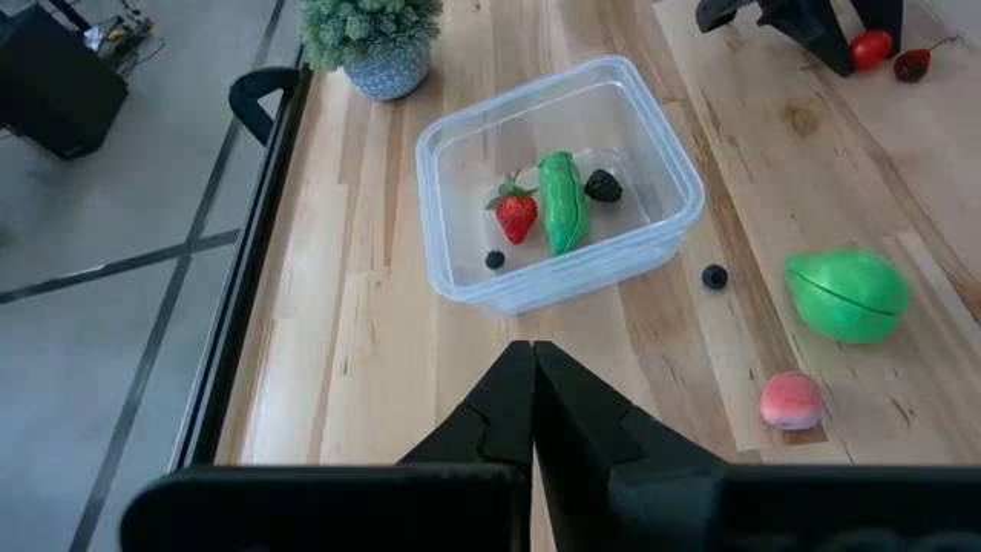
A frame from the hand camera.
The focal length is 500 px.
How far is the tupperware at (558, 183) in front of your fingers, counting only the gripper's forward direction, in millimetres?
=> 266 mm.
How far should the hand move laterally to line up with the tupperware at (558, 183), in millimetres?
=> 35 mm right.
